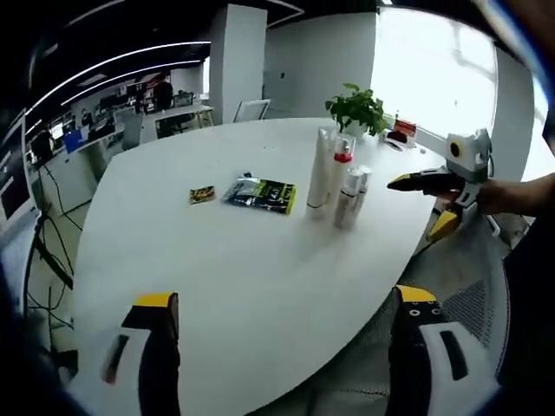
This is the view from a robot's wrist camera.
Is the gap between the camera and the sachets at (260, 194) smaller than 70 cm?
Yes
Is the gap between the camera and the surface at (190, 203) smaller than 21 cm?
No
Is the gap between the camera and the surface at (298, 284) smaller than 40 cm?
Yes
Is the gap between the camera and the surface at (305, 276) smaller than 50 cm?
Yes
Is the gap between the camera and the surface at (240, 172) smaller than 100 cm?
Yes
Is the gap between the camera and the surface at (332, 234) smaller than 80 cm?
Yes
